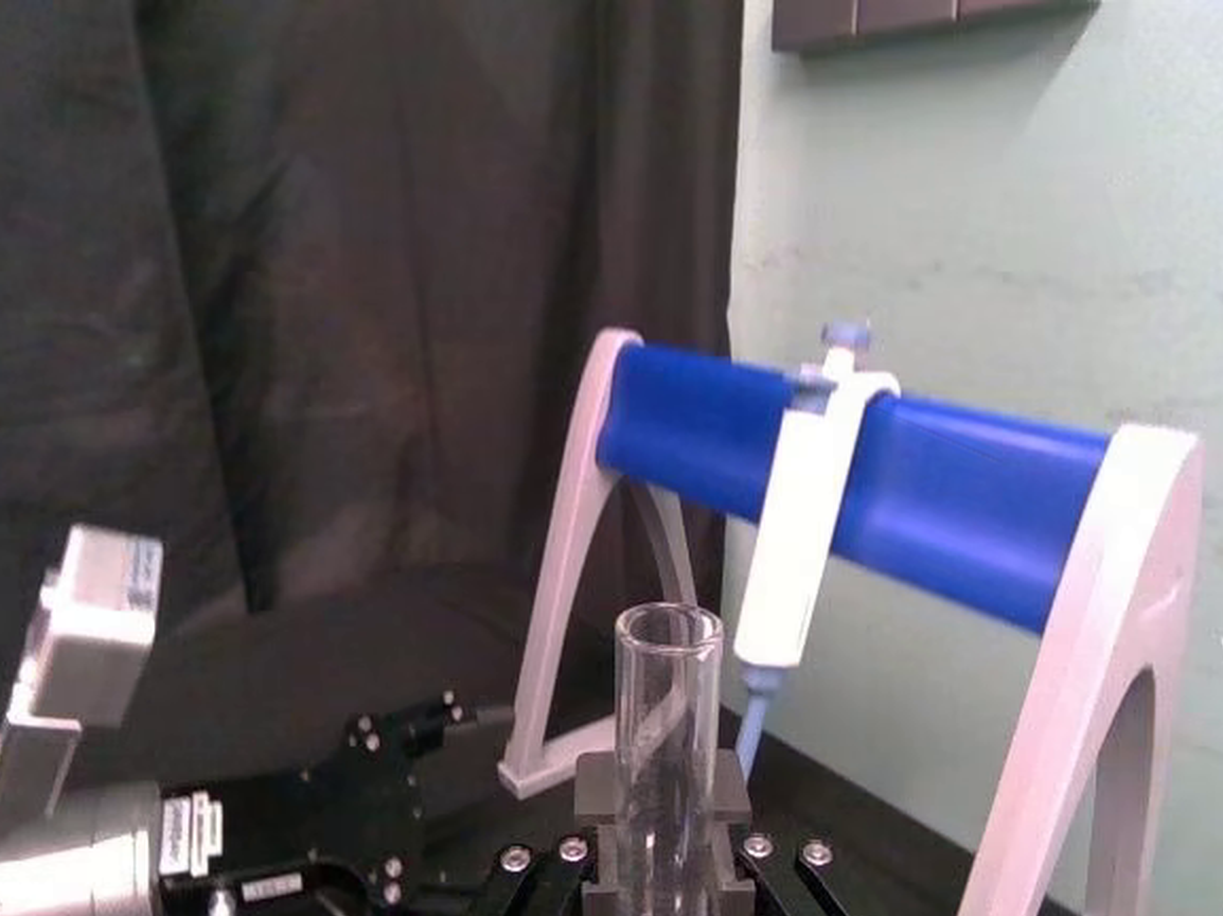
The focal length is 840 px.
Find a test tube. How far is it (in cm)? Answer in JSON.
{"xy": [649, 626], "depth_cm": 14.2}
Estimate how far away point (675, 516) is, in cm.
52.5
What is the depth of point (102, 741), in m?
0.574
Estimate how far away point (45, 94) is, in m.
0.541
